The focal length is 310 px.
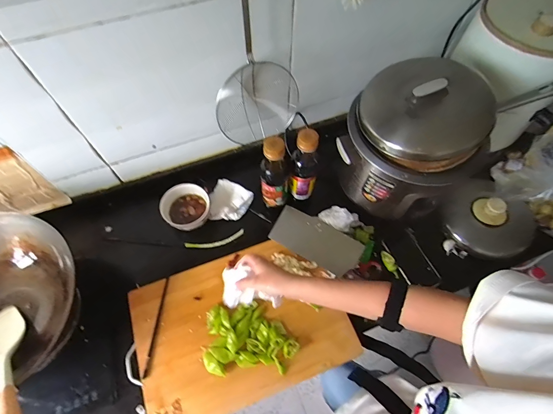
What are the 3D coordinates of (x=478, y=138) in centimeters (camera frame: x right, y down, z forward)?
(40.6, -13.8, 62.0)

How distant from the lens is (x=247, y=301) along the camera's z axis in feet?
1.784

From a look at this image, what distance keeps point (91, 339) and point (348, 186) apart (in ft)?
2.210

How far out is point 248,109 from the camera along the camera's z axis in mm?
725

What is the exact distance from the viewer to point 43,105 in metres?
0.550

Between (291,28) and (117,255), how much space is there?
0.739 metres

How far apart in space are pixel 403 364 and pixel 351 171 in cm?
40.9

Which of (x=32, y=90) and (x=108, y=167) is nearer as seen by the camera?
(x=32, y=90)

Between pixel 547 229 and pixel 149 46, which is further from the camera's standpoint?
pixel 547 229

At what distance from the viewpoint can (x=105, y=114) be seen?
2.017 ft

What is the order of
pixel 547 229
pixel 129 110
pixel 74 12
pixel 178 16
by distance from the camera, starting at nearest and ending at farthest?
pixel 74 12, pixel 178 16, pixel 129 110, pixel 547 229

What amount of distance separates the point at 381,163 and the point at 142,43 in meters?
0.486

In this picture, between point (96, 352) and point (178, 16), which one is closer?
point (178, 16)

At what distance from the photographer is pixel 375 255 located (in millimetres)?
759

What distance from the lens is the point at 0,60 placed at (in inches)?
18.42

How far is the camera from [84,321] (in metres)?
0.668

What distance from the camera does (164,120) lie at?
0.682m

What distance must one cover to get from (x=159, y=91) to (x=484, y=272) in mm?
853

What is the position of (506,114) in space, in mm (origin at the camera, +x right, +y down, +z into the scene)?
(532, -215, 714)

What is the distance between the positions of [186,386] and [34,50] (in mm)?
643

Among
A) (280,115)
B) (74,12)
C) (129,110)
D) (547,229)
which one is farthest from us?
(547,229)

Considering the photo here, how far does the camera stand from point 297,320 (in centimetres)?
66.4

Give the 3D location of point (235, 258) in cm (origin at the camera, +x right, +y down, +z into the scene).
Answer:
(-9.6, 12.2, 72.5)
